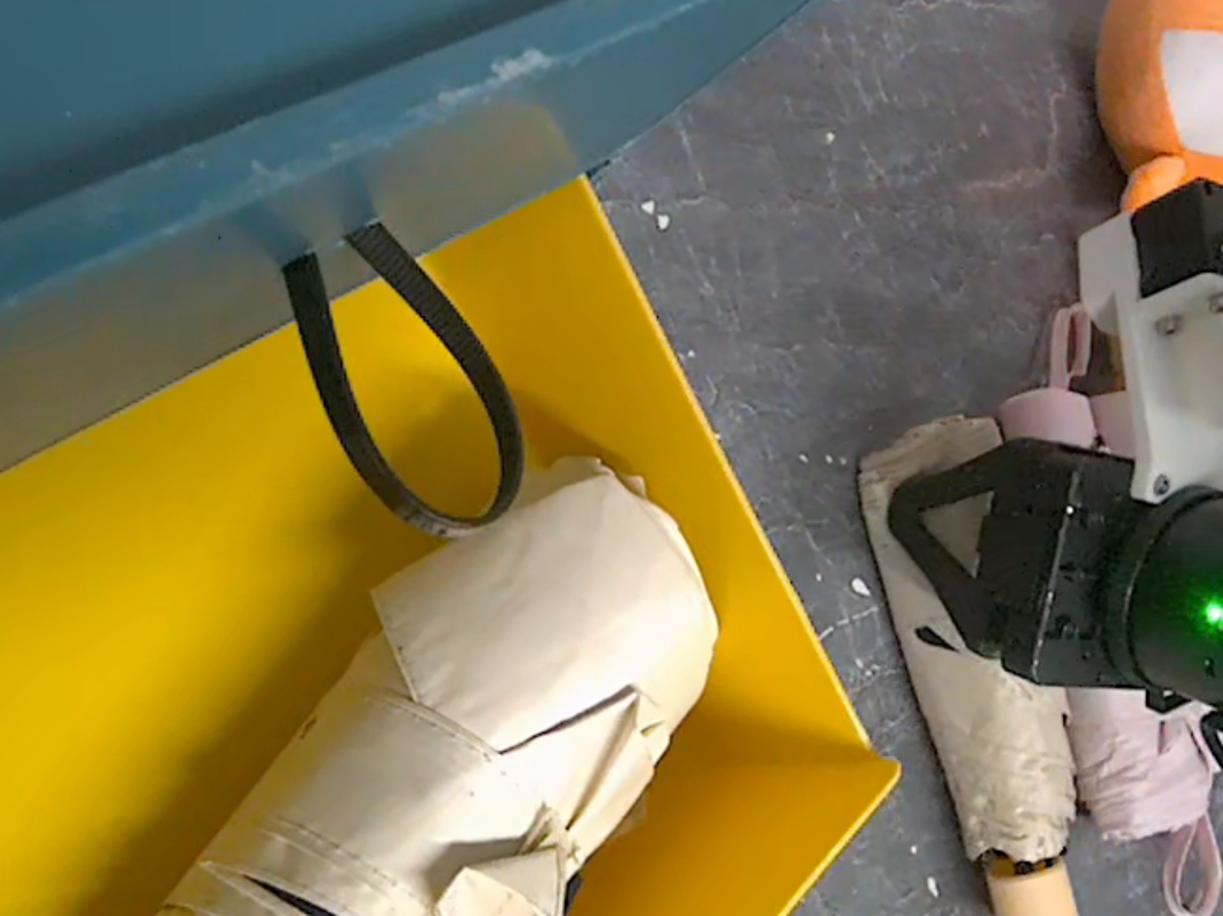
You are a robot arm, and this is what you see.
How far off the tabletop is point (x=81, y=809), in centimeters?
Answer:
7.3 cm.
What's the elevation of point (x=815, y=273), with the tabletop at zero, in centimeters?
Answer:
0.0 cm.
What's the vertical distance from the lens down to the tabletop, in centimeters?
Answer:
32.6 cm.
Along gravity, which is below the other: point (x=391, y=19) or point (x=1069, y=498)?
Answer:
Point (x=1069, y=498).
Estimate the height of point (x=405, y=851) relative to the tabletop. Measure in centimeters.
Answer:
12.1 cm.
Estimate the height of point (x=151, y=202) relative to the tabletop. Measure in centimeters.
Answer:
22.6 cm.
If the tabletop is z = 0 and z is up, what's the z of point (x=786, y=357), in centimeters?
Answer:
0.0 cm.
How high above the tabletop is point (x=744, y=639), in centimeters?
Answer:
11.1 cm.
